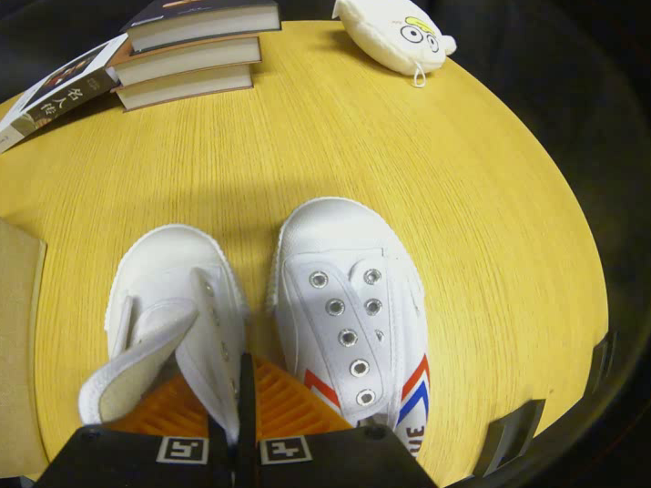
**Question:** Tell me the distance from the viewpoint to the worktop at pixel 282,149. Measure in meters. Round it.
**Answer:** The worktop at pixel 282,149 sits about 0.25 meters away.

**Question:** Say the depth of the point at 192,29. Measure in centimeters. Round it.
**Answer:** Estimated at 21 centimeters.

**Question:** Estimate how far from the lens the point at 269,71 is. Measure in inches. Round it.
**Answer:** Close to 12 inches.

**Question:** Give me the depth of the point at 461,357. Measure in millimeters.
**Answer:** Roughly 185 millimeters.

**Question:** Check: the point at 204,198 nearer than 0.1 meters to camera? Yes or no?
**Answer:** no

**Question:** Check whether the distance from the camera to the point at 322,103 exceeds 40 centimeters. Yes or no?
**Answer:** no

